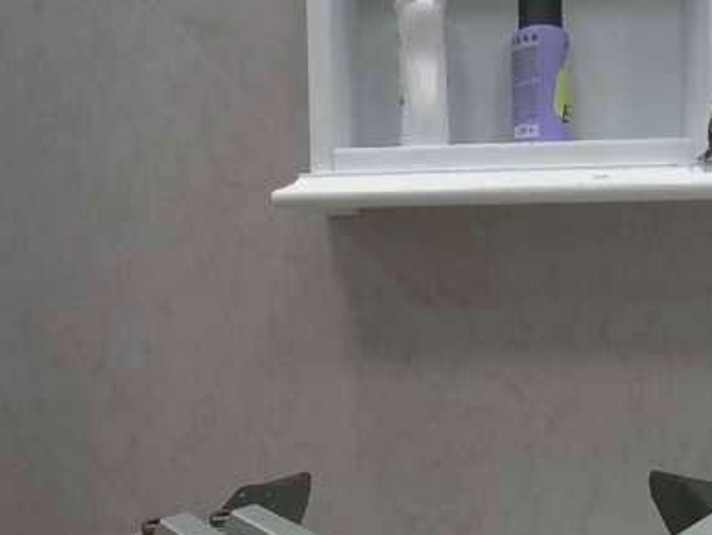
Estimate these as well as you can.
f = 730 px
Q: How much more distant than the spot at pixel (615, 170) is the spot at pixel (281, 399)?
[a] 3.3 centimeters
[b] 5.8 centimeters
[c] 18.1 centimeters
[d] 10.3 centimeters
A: [c] 18.1 centimeters
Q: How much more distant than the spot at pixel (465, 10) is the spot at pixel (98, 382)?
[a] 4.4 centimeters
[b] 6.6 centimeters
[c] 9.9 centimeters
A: [c] 9.9 centimeters
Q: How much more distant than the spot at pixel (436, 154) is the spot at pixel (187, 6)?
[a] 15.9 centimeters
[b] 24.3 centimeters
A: [a] 15.9 centimeters
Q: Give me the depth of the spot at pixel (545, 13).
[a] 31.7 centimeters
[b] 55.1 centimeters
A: [b] 55.1 centimeters
